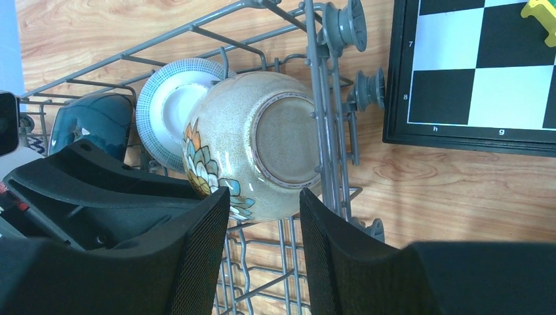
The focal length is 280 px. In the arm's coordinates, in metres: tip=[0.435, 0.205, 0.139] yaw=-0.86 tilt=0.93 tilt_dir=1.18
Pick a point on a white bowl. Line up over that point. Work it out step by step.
White bowl: at (178, 84)
Going straight down, the gripper lands at: (284, 186)
Gap right in the picture ~ -0.100 m
Gap up in the picture ~ 0.070 m
Picture right, in the arm's axes = (cos(yaw), sin(yaw)) = (cos(-0.86), sin(-0.86)) = (0.652, -0.758)
Picture up, in the arm's axes = (-sin(yaw), cos(yaw)) = (0.758, 0.652)
Move = gap right * picture right + gap up * picture up = -0.100 * (0.652, -0.758) + 0.070 * (0.758, 0.652) = (-0.012, 0.121) m
New position = tip + move = (0.435, 0.205) + (-0.012, 0.121) = (0.423, 0.326) m
Distance to move = sqrt((-0.012)**2 + 0.121**2) = 0.122 m
Lined up to begin with (within 0.02 m)? 0.122 >= 0.02, so no
